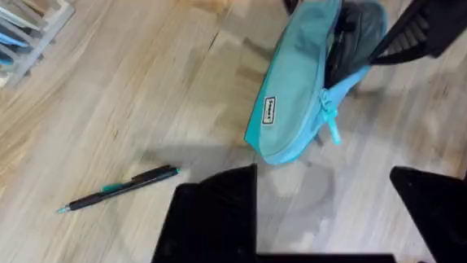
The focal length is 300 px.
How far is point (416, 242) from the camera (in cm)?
41.2
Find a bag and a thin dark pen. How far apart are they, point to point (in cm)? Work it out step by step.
Bag: at (297, 89), depth ≈ 33.1 cm
Thin dark pen: at (122, 189), depth ≈ 35.6 cm
Offset in the image plane ≈ 23.6 cm
Depth offset = 35.6 − 33.1 = 2.5 cm
Distance = √(offset in the image plane² + depth offset²) = √(23.6² + 2.5²) = 23.7 cm
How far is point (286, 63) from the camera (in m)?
0.345
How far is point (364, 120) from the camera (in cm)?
41.9
